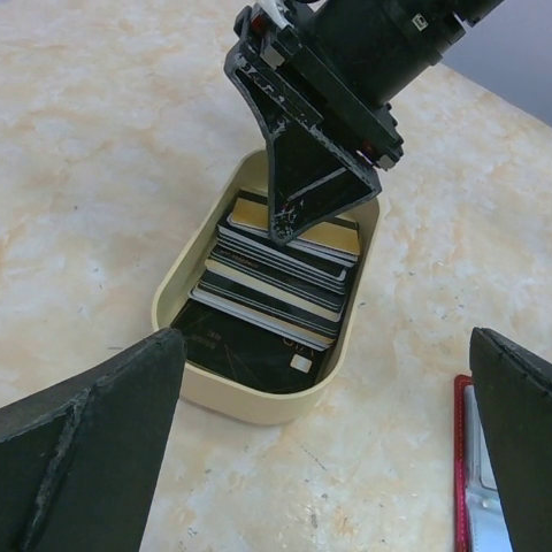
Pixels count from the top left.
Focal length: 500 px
how far sideways is the tan tray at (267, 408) from the tool tip
Roughly is fine.
left 3 cm
What's the distance from my viewpoint to the tan tray? Roughly is fine.
about 25 cm
